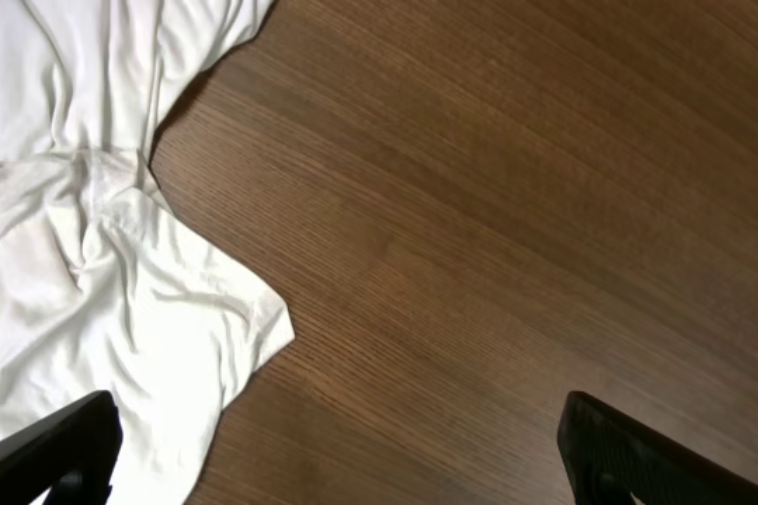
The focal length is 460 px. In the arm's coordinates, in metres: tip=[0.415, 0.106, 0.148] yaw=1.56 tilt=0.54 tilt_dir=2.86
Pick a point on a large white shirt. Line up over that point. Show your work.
Large white shirt: pixel (66, 296)
Where the gripper would land: (294, 333)
Gap right in the picture: about -0.110 m
Gap up in the picture: about 0.020 m
Picture right, in the arm's axes = (cos(yaw), sin(yaw)) = (cos(1.56), sin(1.56)) = (0.011, 1.000)
Picture up, in the arm's axes = (-sin(yaw), cos(yaw)) = (-1.000, 0.011)
Move = gap right * picture right + gap up * picture up = -0.110 * (0.011, 1.000) + 0.020 * (-1.000, 0.011) = (-0.021, -0.110) m
Goal = tip + move = (0.415, 0.106) + (-0.021, -0.110) = (0.394, -0.004) m
Length of the move = sqrt((-0.021)^2 + (-0.110)^2) = 0.112 m
Lined up already (within 0.02 m)? 0.112 >= 0.02, so no
